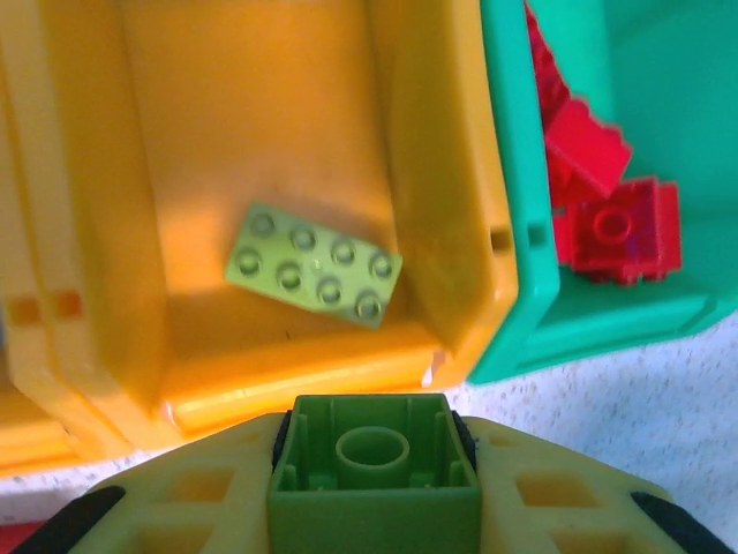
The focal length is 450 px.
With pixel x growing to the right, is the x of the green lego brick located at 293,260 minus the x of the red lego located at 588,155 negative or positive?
negative
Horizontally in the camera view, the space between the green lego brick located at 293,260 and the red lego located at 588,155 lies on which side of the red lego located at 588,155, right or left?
left
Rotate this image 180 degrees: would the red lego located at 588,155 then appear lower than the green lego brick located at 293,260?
yes
